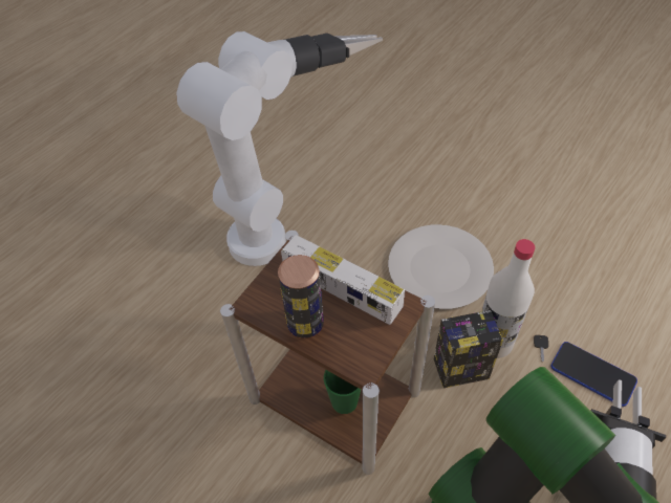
the plate located at <441, 265> depth (from camera)	1341mm
the phone located at <592, 372> depth (from camera)	1173mm
the box located at <350, 281> depth (from camera)	896mm
the bottle located at <511, 294> depth (from camera)	1051mm
pixel <50, 363> depth (from camera)	1231mm
pixel <206, 280> depth (from camera)	1342mm
3D distance between the bottle located at <511, 294> and the plate located at <441, 265>	301mm
pixel <271, 62> distance from lens	1173mm
